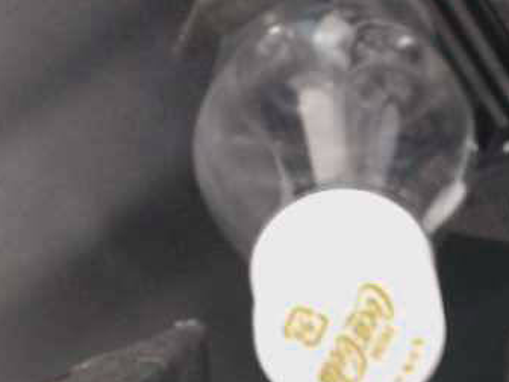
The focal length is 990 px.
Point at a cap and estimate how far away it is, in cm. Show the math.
Location: (346, 303)
Opposite edges: (253, 306), (442, 299)
Apparent span = sqrt((442 - 253)^2 + (306 - 299)^2) = 189 px
True span: about 3.2 cm
Depth = focal length * true span / apparent span = 990 * 3.2 / 189 = 16.8 cm
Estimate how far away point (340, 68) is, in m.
0.218
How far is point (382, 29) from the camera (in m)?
0.231
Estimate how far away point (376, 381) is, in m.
0.167
